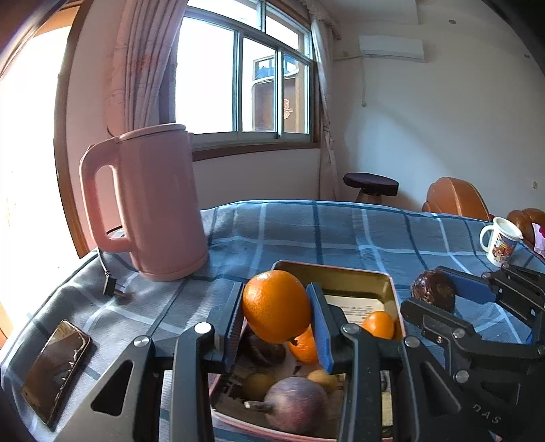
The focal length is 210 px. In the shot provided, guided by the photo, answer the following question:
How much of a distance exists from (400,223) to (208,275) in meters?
0.388

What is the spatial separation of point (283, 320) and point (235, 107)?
1.525 m

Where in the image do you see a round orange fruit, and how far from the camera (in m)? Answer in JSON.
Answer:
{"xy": [275, 306], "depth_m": 0.094}

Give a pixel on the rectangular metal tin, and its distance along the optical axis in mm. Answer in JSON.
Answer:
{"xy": [340, 272], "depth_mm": 251}

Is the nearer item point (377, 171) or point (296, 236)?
point (296, 236)

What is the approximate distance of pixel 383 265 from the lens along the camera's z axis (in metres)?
0.316

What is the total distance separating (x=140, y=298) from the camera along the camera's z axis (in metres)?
0.246

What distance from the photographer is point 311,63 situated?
1.752 metres

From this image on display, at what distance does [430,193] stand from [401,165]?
609 mm

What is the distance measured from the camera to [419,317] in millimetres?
98

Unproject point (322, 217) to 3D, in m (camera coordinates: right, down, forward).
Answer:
(0.093, -0.033, 0.404)

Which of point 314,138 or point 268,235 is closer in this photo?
point 268,235

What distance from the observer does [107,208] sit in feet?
2.350

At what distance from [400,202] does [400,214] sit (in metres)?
2.273

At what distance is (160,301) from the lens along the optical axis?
0.809 feet

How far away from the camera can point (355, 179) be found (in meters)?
1.984

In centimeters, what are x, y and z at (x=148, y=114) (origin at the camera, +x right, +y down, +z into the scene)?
(-53.4, -51.1, 66.2)

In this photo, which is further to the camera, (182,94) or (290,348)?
(182,94)

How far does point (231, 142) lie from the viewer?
4.255ft
